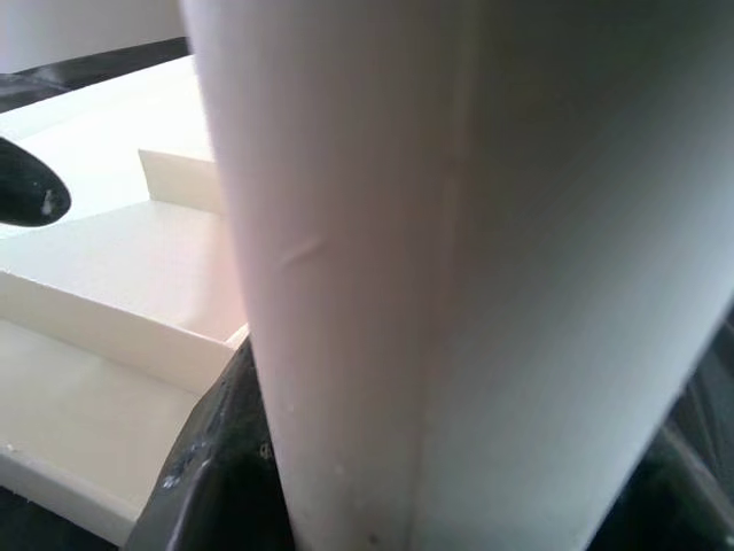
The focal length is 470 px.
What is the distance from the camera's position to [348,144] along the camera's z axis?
4.4 centimetres

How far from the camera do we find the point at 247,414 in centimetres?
6.2

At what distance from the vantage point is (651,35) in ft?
0.119

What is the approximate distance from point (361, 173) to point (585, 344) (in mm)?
31

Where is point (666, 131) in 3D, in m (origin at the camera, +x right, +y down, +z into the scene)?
(0.026, -0.012, 0.041)

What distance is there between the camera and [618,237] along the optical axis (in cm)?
4.5

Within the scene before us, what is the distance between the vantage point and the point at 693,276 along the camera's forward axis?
4.8 cm

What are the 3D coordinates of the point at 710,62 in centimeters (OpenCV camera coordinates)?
(2.8, -1.7, 3.8)

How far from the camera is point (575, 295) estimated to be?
0.157 ft

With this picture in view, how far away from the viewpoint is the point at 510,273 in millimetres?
47

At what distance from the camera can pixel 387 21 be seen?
3.8 cm

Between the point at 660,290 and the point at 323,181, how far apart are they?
3.7 centimetres

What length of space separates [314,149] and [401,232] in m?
0.012

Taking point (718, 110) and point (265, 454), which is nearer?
point (718, 110)

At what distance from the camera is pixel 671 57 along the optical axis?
38 millimetres

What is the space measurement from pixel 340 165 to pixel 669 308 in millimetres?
38

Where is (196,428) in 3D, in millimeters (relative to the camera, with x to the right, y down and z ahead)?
(-23, 21, 62)
